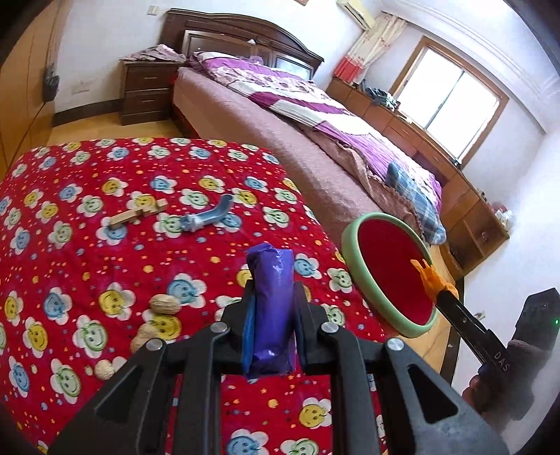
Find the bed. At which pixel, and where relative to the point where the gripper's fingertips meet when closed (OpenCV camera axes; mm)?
(315, 168), offset (135, -263, 613)

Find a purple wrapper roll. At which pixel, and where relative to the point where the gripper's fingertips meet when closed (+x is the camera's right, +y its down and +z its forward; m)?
(272,312), offset (-0.002, 0.002, -0.038)

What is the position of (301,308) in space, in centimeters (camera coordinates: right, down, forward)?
(1.1, 3.5, 9.2)

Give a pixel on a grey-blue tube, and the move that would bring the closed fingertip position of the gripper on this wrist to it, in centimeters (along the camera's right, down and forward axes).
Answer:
[208, 217], offset (-8.1, -5.1, 11.5)

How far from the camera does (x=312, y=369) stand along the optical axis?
6.4 centimetres

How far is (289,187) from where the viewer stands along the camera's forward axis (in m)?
0.369

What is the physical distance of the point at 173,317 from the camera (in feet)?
0.543

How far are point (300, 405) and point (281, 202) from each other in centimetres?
27.4

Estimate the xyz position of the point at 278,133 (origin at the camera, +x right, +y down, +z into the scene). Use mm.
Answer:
(2, -409, 833)

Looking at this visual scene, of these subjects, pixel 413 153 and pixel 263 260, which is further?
pixel 413 153

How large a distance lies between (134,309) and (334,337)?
17.4cm

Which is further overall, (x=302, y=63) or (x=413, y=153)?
(x=413, y=153)

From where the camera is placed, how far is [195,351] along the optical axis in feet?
0.198

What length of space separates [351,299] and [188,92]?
4.809 ft

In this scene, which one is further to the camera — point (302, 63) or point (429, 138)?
point (429, 138)

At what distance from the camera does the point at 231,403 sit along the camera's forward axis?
0.443ft

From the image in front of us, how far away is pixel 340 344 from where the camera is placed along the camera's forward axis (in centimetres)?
6.7

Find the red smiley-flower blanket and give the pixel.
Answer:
(87, 196)

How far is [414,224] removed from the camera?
0.614m

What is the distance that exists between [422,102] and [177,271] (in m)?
3.681

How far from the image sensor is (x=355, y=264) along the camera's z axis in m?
0.282
